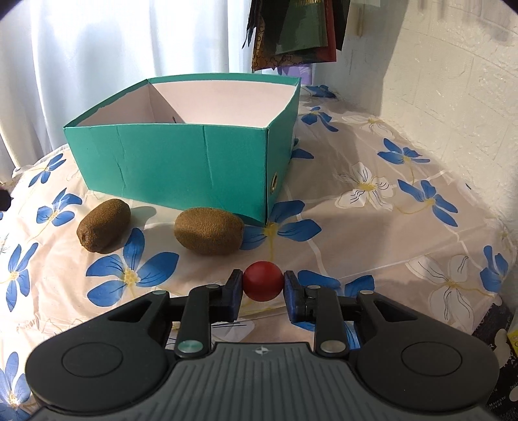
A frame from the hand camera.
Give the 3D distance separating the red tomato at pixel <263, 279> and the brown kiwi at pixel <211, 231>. 93 mm.
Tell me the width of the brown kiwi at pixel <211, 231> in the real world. 44 mm.
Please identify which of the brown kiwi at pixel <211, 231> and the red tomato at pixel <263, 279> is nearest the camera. The red tomato.
